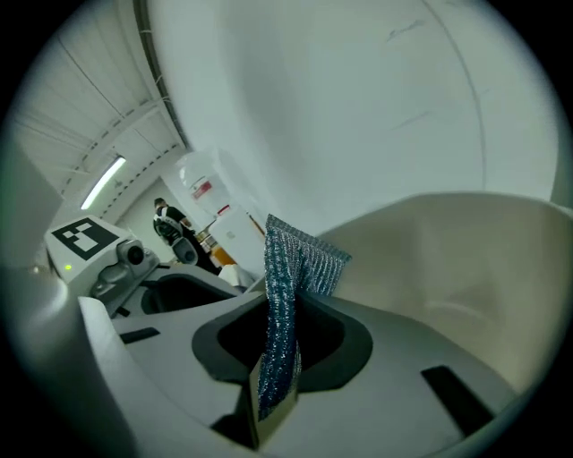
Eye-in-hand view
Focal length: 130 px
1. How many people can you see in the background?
I can see one person in the background.
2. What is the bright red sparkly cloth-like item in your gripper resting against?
It's blue, not red; it's against the gripper's jaws.
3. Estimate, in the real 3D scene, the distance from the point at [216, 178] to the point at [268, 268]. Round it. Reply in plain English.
Taking depth into account, the point at [216, 178] and the point at [268, 268] are 1.01 metres apart.
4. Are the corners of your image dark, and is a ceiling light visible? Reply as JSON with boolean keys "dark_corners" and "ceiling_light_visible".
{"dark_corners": true, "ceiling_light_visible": true}
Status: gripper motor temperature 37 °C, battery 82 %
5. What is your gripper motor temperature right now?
37 °C
